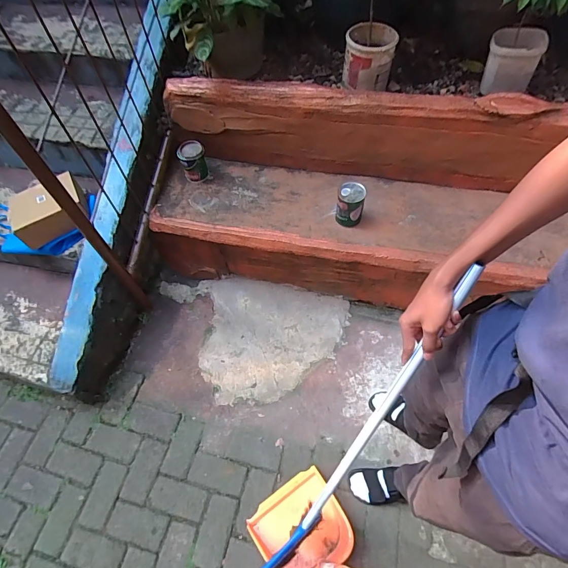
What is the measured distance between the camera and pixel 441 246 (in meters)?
1.29

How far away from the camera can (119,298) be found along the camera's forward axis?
5.025ft

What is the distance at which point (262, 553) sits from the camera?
1145 mm

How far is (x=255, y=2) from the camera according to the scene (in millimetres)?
1203

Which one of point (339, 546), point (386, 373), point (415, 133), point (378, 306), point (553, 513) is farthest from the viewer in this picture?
point (378, 306)

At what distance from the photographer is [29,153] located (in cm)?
93.2

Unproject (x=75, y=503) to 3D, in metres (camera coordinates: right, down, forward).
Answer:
(-0.744, 0.784, 1.265)

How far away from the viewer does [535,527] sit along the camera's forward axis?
1.256 feet

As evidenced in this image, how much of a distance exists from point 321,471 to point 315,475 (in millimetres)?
26

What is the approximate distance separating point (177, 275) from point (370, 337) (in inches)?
37.30

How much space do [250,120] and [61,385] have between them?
4.089 ft

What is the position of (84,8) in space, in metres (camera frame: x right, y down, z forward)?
(-0.956, -1.324, 1.699)

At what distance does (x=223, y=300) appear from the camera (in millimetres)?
1655

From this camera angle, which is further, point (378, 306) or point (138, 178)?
point (378, 306)

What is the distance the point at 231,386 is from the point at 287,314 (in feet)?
1.31

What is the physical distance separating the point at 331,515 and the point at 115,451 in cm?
82.8

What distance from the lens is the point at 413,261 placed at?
1282 millimetres

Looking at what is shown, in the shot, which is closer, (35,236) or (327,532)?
(327,532)

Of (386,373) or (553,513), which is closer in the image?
(553,513)

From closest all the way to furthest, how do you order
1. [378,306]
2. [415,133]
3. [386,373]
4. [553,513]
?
[553,513] → [415,133] → [386,373] → [378,306]

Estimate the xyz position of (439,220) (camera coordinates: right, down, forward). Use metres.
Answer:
(0.600, -0.244, 1.367)

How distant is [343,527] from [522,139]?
4.727 feet

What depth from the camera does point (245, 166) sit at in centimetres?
159.3
